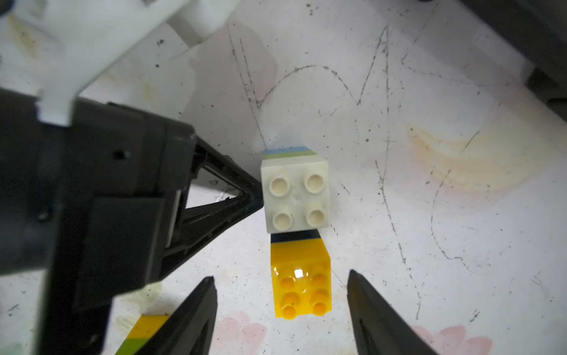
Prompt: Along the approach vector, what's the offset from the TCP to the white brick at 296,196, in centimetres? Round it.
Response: 2 centimetres

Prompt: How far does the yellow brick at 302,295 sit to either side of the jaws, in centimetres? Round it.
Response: 1 centimetre to the right

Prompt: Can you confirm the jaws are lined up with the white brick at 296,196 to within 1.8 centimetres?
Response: no

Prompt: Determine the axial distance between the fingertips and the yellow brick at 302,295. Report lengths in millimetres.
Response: 5 millimetres

